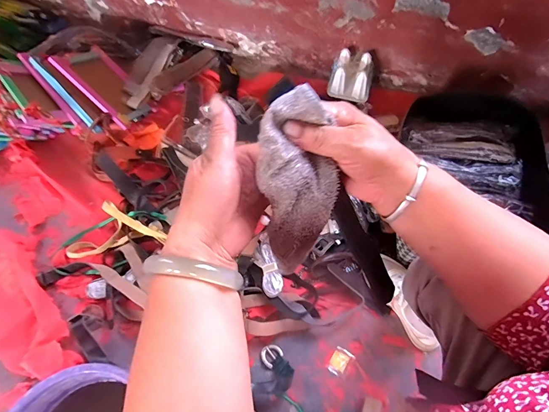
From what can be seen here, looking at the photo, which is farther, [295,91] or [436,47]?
[436,47]

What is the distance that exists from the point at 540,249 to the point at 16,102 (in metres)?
1.045

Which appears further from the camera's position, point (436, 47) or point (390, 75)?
point (390, 75)

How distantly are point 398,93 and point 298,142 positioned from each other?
0.947 meters

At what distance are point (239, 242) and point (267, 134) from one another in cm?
9.4

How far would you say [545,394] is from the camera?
223mm

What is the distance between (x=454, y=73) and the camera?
3.105 feet

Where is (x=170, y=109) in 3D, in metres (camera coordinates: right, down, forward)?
(-0.312, -0.294, 1.063)

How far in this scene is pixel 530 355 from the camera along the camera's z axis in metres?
0.277

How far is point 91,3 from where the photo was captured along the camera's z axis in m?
1.126

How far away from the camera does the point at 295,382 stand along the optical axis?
725 mm

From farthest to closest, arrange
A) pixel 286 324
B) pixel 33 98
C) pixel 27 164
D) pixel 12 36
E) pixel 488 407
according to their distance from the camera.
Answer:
pixel 12 36
pixel 27 164
pixel 33 98
pixel 286 324
pixel 488 407

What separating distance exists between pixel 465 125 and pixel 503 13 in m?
0.273

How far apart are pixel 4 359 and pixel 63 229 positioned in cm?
29.7

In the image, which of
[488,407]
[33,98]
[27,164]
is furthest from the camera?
[27,164]

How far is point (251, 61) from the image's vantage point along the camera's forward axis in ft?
3.705

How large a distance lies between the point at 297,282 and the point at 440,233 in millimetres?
560

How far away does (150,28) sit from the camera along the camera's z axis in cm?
110.9

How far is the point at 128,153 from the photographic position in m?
0.934

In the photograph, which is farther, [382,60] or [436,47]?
[382,60]

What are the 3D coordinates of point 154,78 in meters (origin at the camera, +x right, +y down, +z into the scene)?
(-0.335, -0.364, 0.999)

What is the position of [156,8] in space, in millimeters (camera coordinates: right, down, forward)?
(-353, -600, 1065)

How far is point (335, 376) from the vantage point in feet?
2.389
